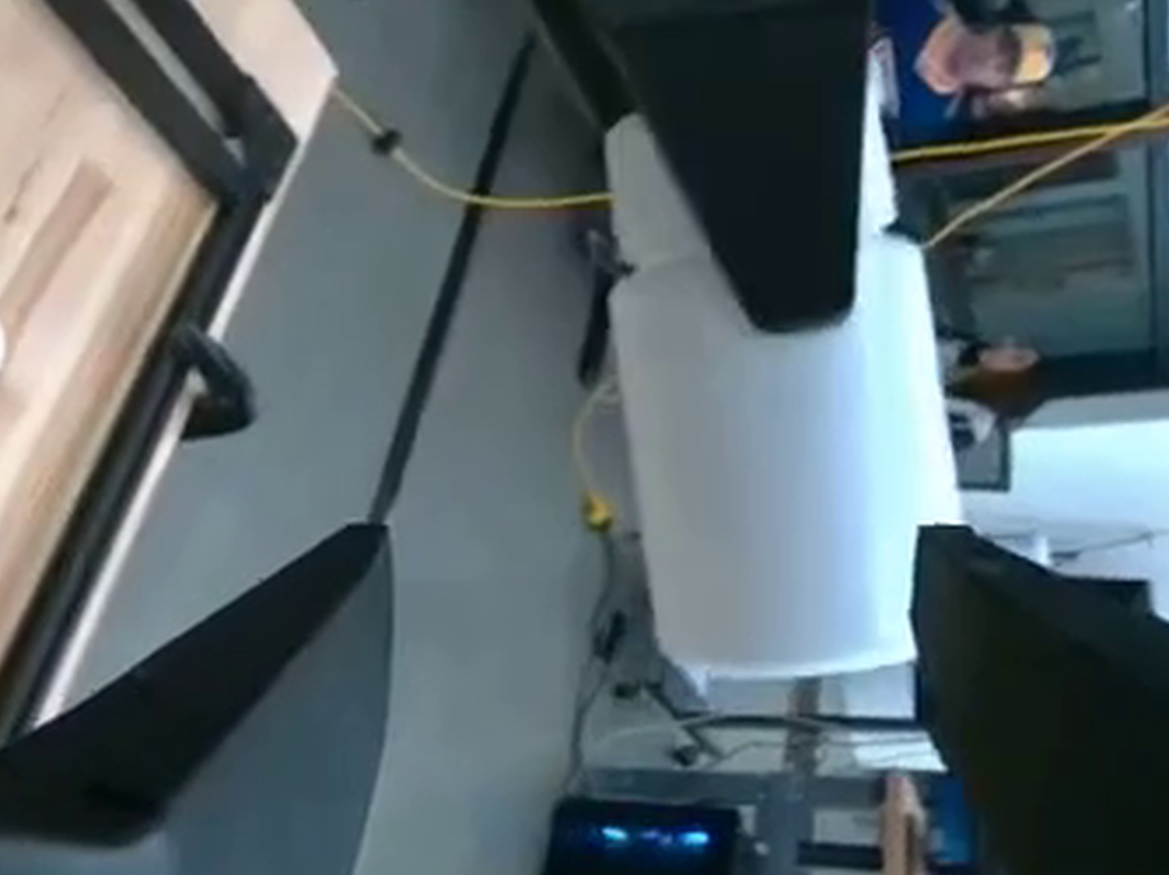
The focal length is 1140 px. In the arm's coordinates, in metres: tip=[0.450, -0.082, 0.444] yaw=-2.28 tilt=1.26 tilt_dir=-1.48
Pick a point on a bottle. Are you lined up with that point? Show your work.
Bottle: pixel (785, 446)
Where the gripper would land if lowered vertically: left of the image
Gap right in the image ≈ 0.026 m
Gap up in the image ≈ 0.019 m
Image right, in the arm's axes = (cos(yaw), sin(yaw)) = (cos(-2.28), sin(-2.28)) = (-0.651, -0.759)
Image up, in the arm's axes = (-sin(yaw), cos(yaw)) = (0.759, -0.651)
Move = gap right × image right + gap up × image up = 0.026 × (-0.651, -0.759) + 0.019 × (0.759, -0.651) = (-0.003, -0.032) m
Target = tip + move = (0.450, -0.082) + (-0.003, -0.032) = (0.447, -0.114) m
Distance to move = √((-0.003)² + (-0.032)²) = 0.032 m
Lined up (within 0.02 m)? 0.032 ≥ 0.02, so no
